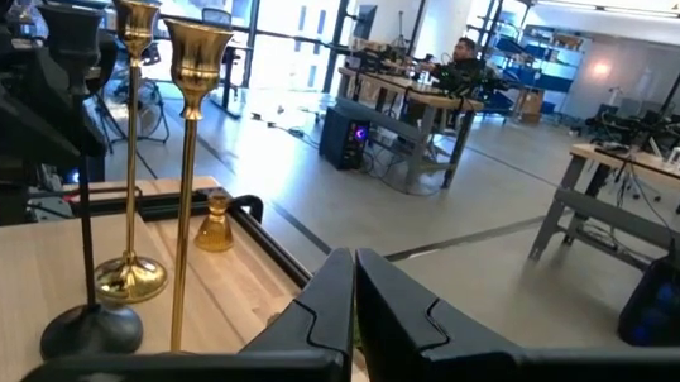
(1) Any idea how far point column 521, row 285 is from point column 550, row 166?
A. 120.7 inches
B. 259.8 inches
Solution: A
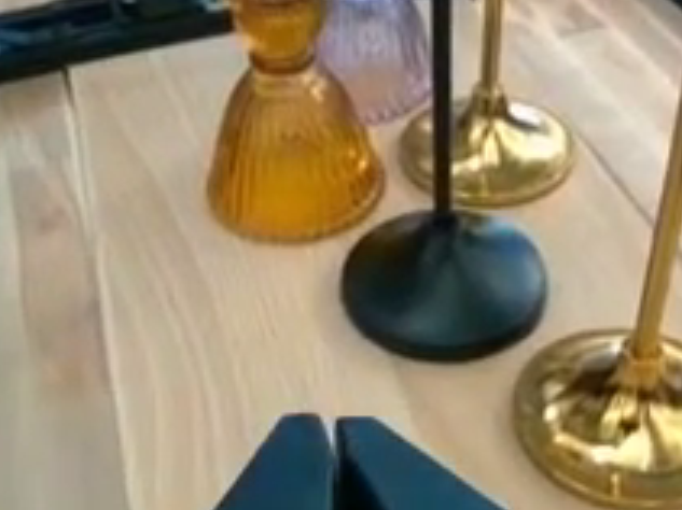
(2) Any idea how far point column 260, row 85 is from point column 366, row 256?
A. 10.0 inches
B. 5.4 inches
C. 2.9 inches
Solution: C
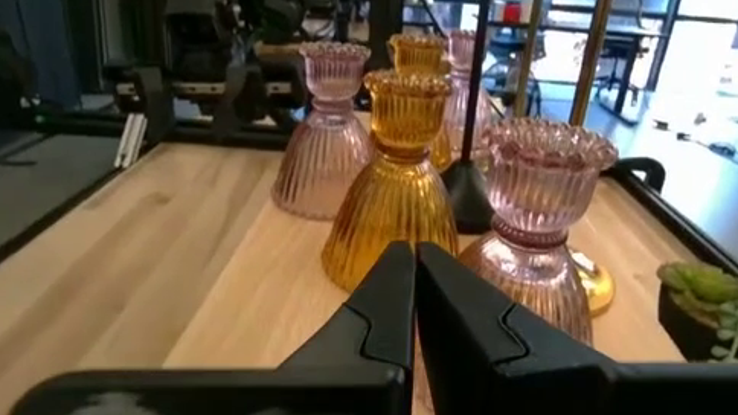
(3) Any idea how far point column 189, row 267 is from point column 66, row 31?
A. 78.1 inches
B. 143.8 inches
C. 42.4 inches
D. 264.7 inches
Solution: B
